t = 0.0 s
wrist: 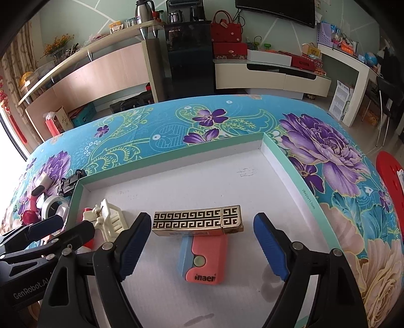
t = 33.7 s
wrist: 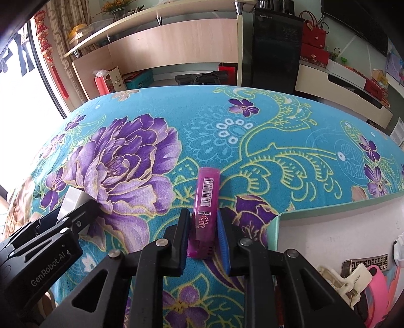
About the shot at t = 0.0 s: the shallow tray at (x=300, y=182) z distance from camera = 153 millimeters
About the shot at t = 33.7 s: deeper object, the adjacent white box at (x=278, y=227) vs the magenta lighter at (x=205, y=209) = the magenta lighter
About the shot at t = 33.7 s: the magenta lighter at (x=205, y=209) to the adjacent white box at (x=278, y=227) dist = 55 millimeters
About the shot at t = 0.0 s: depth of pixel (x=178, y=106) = 319 millimeters
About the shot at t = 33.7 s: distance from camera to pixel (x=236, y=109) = 200 millimeters
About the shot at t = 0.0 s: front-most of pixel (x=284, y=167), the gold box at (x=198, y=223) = the gold box at (x=198, y=223)
